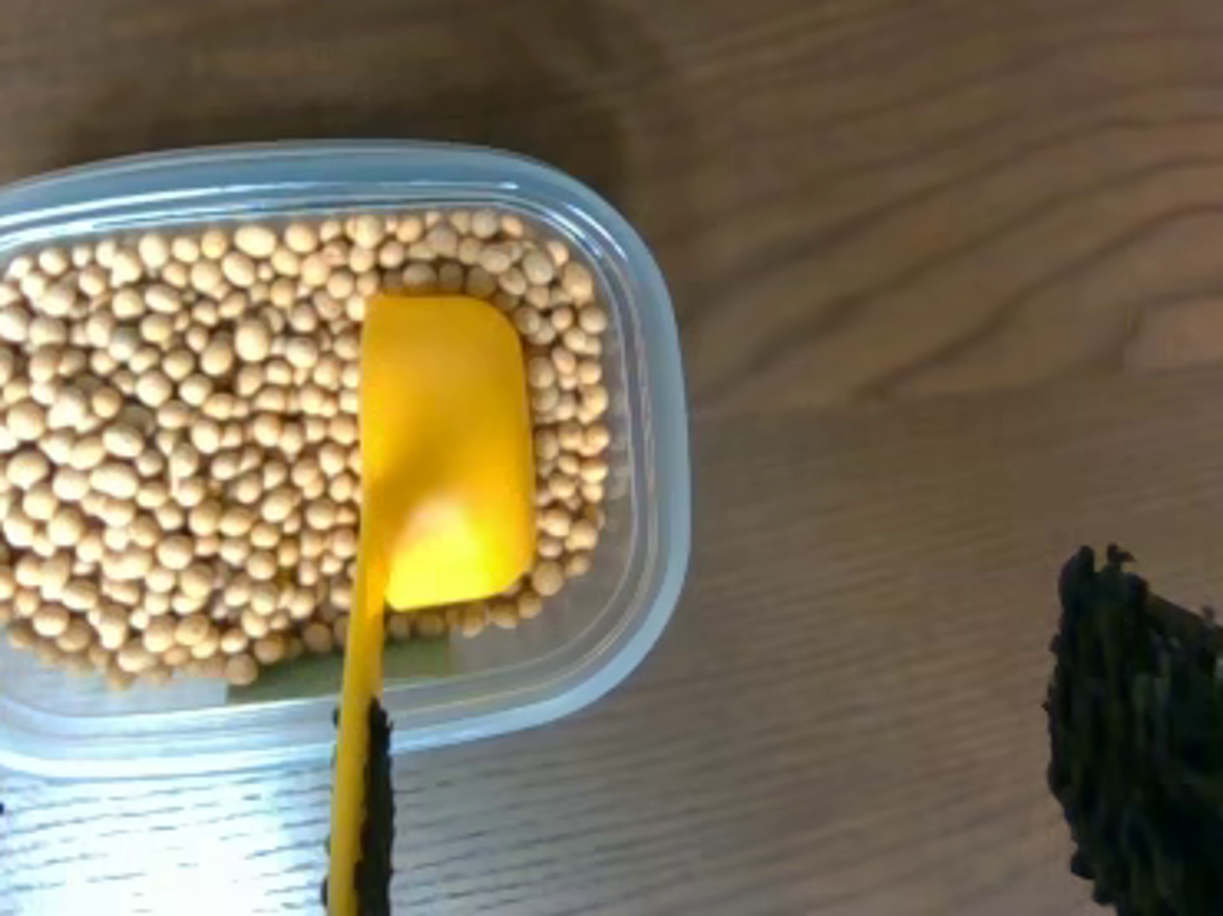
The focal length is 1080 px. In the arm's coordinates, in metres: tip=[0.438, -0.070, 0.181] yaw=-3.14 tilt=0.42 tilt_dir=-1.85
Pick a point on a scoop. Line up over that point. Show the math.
Scoop: pixel (441, 388)
Where the gripper would land: (407, 480)
Error right in the picture ≈ 0.007 m
Error up in the picture ≈ 0.017 m
Picture right, in the arm's axes = (cos(yaw), sin(yaw)) = (cos(-3.14), sin(-3.14)) = (-1.000, -0.002)
Picture up, in the arm's axes = (-sin(yaw), cos(yaw)) = (0.002, -1.000)
Move = error right × picture right + error up × picture up = 0.007 × (-1.000, -0.002) + 0.017 × (0.002, -1.000) = (-0.007, -0.017) m
New position = tip + move = (0.438, -0.070) + (-0.007, -0.017) = (0.431, -0.087) m
Length of the move = √((-0.007)² + (-0.017)²) = 0.018 m
Lined up to begin with (within 0.02 m)? 0.018 < 0.02, so yes
